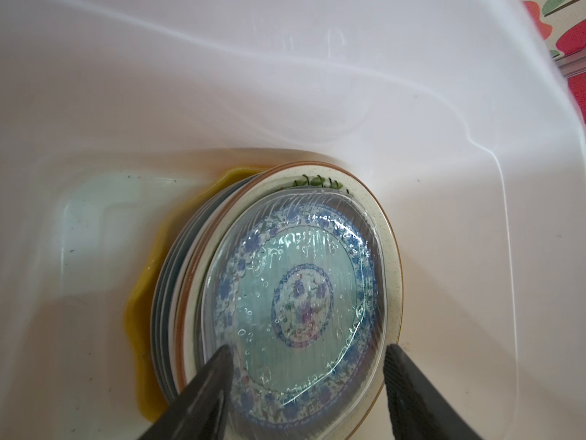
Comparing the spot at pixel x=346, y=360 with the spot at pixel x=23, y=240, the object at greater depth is the spot at pixel x=346, y=360.
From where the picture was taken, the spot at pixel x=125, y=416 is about 16 centimeters away.
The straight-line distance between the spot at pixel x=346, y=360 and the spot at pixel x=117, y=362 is 15 centimeters.
